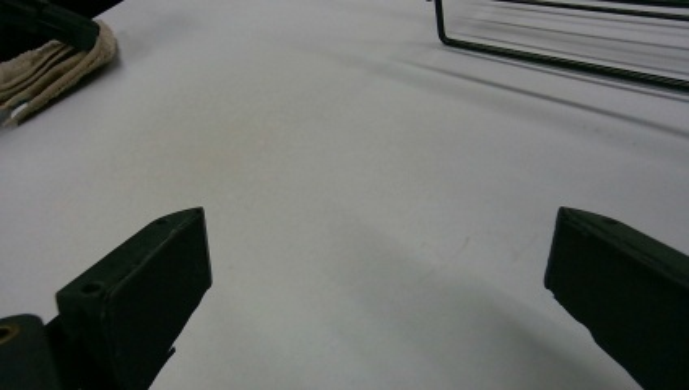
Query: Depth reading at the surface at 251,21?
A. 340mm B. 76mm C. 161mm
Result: A. 340mm
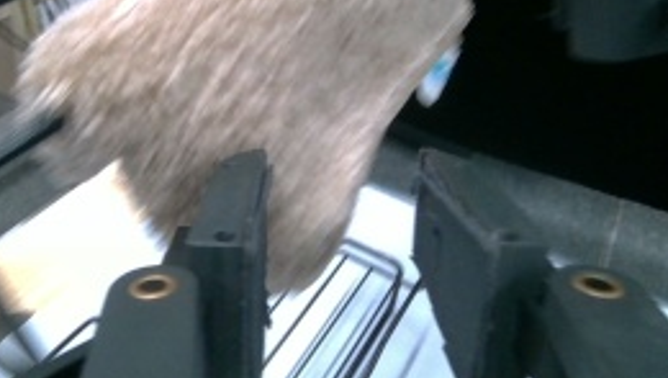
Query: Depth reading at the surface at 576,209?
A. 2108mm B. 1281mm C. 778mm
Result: B. 1281mm
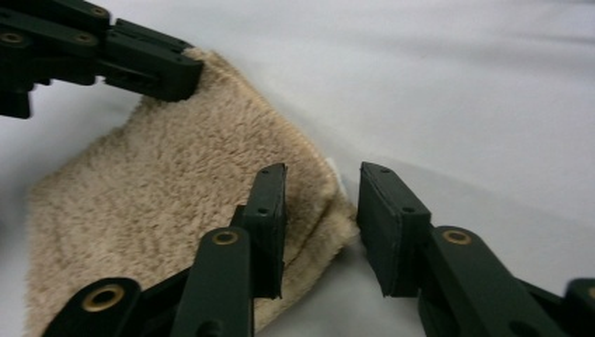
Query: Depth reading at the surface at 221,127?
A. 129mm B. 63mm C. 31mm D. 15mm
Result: A. 129mm
